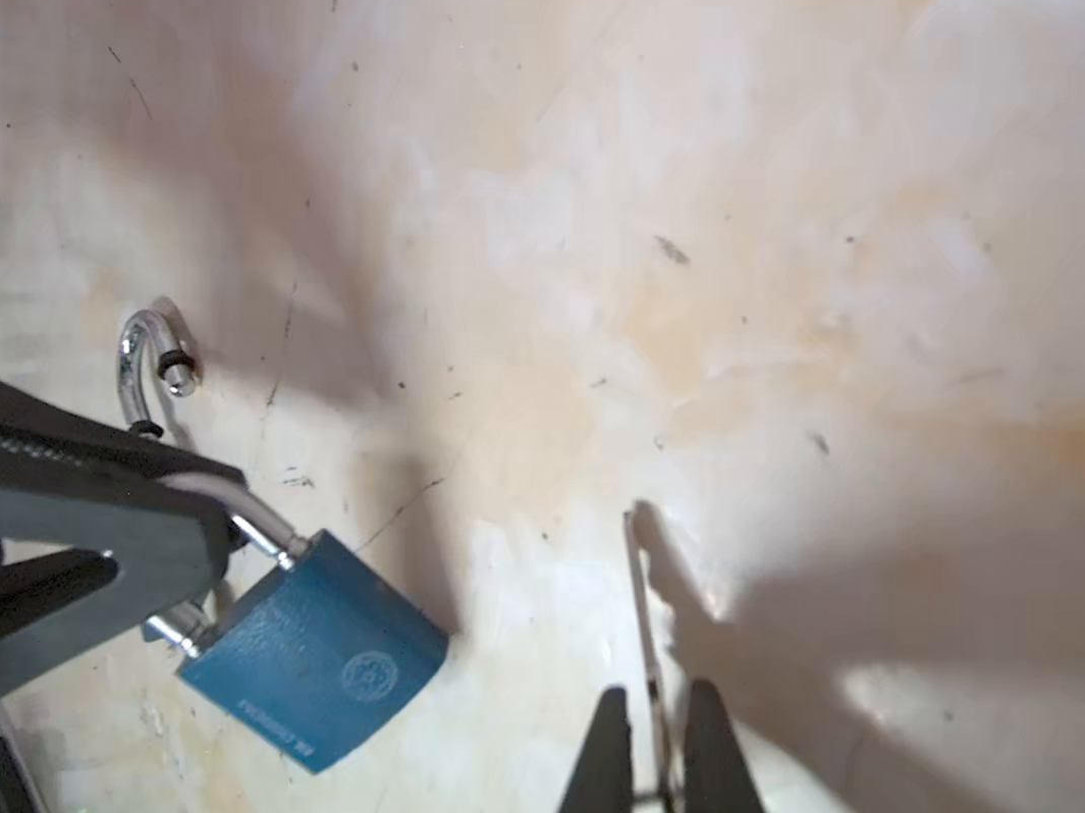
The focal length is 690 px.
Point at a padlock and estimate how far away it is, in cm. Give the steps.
Location: (311, 659)
Edges: (208, 699), (330, 534)
Size in the image = √((330 - 208)² + (699 - 534)²) = 205 px
True size ≈ 3.7 cm
Distance from the camera = focal length × true size / size in the image = 690 × 3.7 / 205 = 12.5 cm
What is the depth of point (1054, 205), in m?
0.073
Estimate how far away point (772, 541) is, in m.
0.097
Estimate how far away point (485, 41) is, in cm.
12.4
